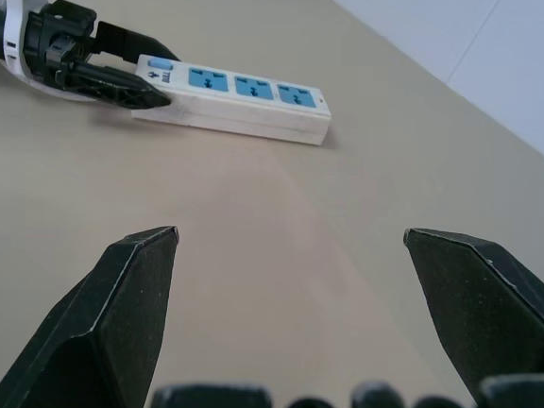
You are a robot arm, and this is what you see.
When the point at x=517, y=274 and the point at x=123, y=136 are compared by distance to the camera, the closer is the point at x=517, y=274.
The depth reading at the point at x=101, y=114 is thirty-one centimetres.
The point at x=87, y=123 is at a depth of twenty-nine centimetres.
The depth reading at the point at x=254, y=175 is thirty-one centimetres.
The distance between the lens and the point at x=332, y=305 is twenty-four centimetres.
